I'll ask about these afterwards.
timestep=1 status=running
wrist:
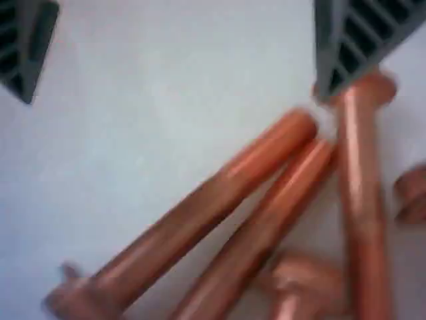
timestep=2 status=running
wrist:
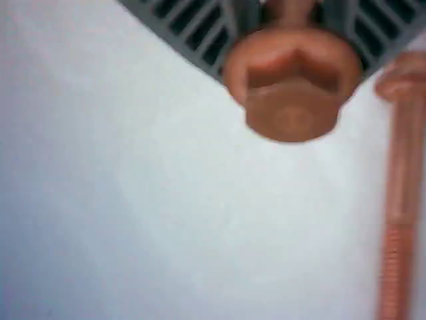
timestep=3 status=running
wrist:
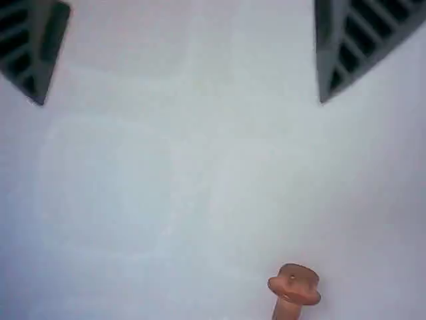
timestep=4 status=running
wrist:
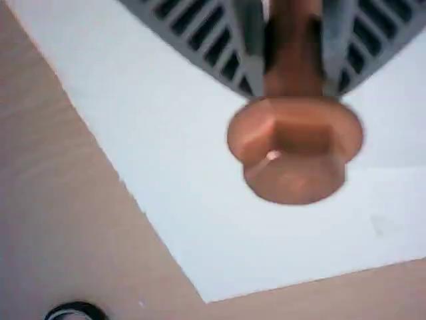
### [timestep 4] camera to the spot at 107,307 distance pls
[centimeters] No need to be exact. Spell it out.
twenty-three centimetres

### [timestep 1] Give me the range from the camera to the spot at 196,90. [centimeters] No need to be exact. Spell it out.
fourteen centimetres

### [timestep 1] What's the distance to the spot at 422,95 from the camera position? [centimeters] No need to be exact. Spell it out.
fifteen centimetres

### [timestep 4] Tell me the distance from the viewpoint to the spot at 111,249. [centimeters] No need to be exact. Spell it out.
twenty-four centimetres

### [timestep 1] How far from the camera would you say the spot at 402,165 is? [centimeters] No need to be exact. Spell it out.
seventeen centimetres

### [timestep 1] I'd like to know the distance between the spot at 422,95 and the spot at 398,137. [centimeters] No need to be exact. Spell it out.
two centimetres

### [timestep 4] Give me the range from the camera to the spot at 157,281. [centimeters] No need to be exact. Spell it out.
twenty-four centimetres

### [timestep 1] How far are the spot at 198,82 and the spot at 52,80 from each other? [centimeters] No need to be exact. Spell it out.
seven centimetres

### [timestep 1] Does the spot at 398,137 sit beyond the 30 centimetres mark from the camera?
no

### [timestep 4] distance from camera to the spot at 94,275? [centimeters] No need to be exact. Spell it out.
twenty-three centimetres

